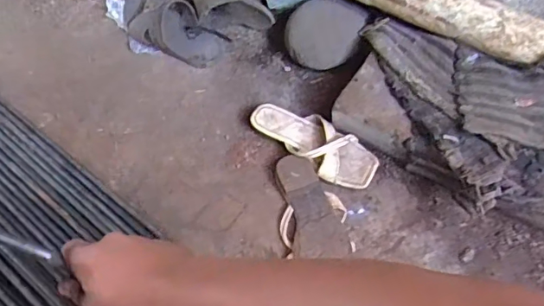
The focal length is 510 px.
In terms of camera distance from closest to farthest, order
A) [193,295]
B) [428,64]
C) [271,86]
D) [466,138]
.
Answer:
[193,295] → [466,138] → [428,64] → [271,86]

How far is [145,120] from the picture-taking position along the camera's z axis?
0.995 m

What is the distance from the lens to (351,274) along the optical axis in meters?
0.268

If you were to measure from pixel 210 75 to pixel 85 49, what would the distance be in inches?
11.78

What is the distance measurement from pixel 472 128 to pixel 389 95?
14.6 cm

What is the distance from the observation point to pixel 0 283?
0.777 m

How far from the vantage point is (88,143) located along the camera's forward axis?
3.183 feet

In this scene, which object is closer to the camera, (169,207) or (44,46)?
(169,207)

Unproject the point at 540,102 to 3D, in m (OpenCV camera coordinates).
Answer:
(0.431, -0.081, 0.848)

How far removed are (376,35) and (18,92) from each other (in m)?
0.734

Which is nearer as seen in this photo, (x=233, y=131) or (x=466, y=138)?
(x=466, y=138)

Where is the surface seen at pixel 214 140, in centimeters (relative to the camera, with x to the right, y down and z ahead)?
(-10.9, -2.4, 95.7)

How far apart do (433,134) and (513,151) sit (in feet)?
0.380

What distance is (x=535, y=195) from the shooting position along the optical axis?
77.9 cm

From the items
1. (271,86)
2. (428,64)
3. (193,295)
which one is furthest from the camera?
(271,86)

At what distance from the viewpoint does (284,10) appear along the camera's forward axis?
1097 mm

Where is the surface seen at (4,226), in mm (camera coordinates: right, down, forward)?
(-460, 126, 862)

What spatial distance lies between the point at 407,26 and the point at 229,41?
14.39 inches

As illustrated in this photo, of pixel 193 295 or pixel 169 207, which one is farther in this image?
pixel 169 207

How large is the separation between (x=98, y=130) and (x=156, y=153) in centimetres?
13.5

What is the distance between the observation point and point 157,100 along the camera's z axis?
3.357 ft

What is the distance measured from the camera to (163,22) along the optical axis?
1076mm

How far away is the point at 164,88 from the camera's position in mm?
1040
